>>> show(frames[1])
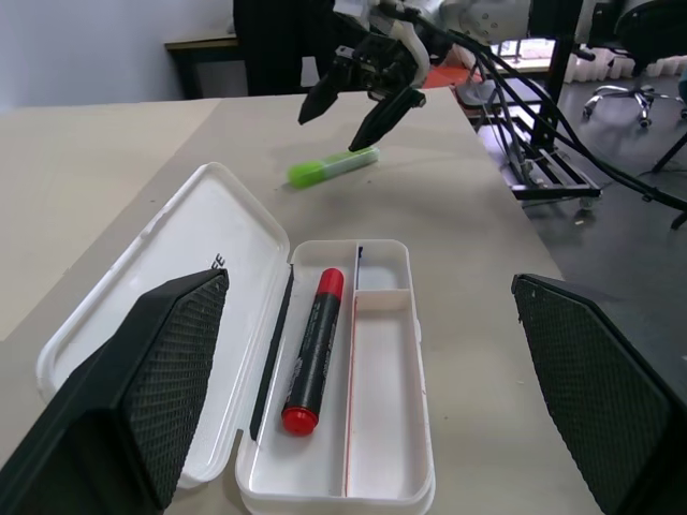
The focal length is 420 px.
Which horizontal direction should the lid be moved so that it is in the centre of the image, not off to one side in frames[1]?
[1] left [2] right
2
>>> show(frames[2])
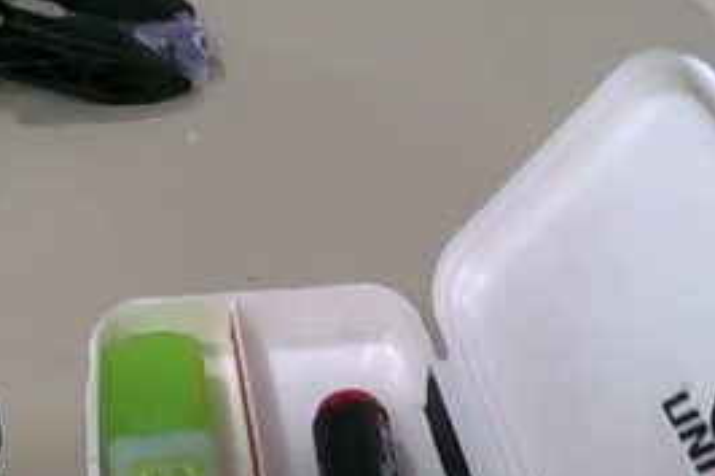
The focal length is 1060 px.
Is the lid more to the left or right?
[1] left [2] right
1
